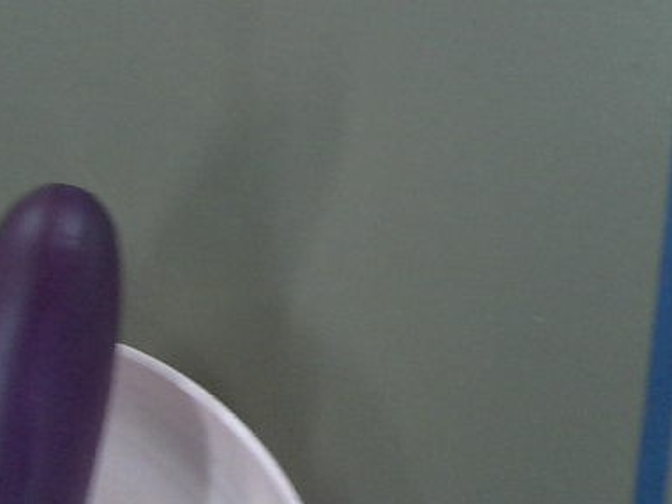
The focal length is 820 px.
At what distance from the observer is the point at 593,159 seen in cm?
25.8

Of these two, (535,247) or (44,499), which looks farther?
(535,247)

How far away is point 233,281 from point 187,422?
0.046 m

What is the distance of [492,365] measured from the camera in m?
0.253

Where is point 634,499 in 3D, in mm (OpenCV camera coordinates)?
(90, 75, 252)

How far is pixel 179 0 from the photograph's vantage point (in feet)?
0.842

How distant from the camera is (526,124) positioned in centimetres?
25.7

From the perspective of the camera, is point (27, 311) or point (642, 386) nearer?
point (27, 311)

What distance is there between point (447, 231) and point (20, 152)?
13.5 cm

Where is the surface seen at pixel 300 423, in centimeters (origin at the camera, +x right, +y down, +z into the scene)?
(-1.1, 5.2, 25.0)

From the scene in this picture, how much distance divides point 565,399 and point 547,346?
17 mm

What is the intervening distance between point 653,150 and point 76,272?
0.177m

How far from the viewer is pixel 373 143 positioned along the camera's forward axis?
256 mm

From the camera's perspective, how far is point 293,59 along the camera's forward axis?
0.257m

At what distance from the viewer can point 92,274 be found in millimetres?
196

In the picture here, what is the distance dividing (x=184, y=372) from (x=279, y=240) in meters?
0.050

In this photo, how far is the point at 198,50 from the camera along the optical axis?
256 millimetres

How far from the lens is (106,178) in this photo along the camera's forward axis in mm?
253

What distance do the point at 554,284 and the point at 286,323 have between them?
3.28 inches

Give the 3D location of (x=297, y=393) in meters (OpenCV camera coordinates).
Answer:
(-0.012, 0.043, 0.250)
